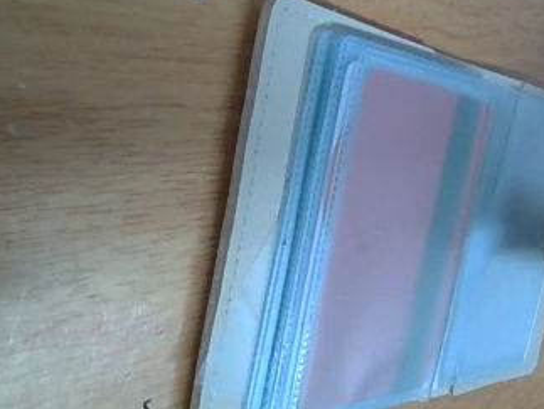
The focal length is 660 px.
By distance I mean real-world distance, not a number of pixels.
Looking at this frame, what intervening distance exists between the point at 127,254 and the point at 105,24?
0.144 feet

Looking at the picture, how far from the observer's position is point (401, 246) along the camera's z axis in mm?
173

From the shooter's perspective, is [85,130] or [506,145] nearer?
[85,130]

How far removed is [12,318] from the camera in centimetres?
12.2

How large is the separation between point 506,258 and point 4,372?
156 millimetres

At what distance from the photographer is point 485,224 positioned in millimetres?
200

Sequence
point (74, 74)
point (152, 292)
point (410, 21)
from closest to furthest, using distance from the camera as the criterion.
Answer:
point (74, 74)
point (152, 292)
point (410, 21)

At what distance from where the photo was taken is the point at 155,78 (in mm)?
129

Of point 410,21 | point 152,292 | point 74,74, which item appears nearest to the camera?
point 74,74

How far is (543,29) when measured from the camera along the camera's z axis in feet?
0.685

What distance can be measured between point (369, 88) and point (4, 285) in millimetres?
87

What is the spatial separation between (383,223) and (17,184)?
0.286 ft

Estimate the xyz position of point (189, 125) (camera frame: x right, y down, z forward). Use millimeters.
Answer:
(-16, -16, 135)

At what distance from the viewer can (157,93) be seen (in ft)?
0.425

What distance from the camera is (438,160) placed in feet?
0.570

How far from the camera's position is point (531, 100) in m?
0.203

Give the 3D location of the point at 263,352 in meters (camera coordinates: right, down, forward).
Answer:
(-0.002, 0.035, 0.155)

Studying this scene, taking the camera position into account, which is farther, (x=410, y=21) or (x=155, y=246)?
(x=410, y=21)

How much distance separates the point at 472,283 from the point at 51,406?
0.128m

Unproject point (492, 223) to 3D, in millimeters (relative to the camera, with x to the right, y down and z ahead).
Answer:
(70, 6, 203)

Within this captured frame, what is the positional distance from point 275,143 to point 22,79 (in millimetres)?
53

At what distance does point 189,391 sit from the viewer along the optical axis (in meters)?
0.151
